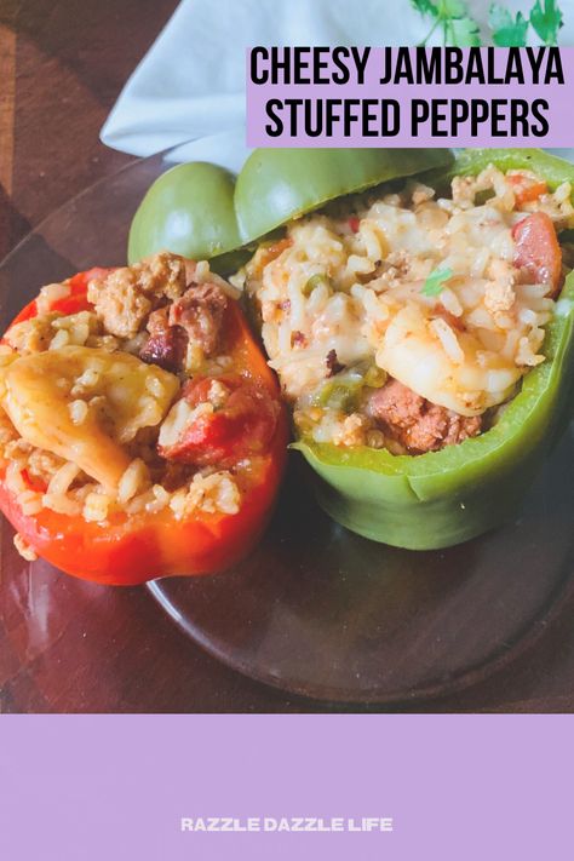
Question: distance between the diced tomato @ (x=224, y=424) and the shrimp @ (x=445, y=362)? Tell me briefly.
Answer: 59 millimeters

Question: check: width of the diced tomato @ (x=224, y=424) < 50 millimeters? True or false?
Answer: true

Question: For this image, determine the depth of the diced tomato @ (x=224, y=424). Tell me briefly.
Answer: About 382 millimeters.

